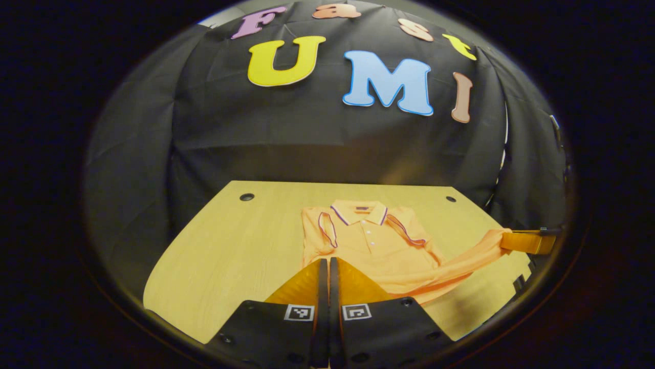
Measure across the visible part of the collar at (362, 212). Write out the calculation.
Real span ≈ 16.8 cm
Opposite edges: (335, 212), (386, 213)
Apparent span = √((386 − 335)² + (213 − 212)²) = 51 px
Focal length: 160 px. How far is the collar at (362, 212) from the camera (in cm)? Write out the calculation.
Depth = focal length × real span / apparent span = 160 × 16.8 / 51 = 52.7 cm
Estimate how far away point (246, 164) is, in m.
0.674
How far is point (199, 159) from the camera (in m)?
0.648
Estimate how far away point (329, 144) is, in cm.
63.7
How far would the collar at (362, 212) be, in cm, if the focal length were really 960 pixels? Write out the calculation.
Depth = focal length × real span / apparent span = 960 × 16.8 / 51 = 316.2 cm
